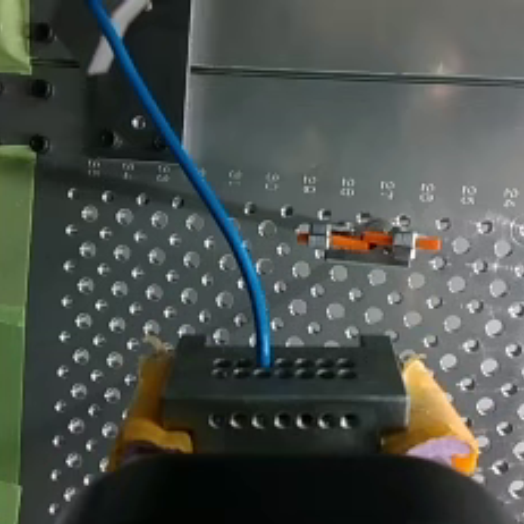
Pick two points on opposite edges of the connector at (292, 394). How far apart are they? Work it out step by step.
Real size ≈ 4.0 cm
Edges: (162, 394), (404, 394)
Apparent size = 404 - 162 = 242 px
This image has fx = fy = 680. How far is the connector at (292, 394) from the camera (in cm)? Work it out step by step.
Depth = focal length * real size / apparent size = 680 * 4.0 / 242 = 11.2 cm
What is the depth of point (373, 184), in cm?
34.9
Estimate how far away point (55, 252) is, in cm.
38.2
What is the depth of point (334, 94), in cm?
34.9
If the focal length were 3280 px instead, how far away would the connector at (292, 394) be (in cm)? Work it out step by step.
Depth = focal length * real size / apparent size = 3280 * 4.0 / 242 = 54.2 cm
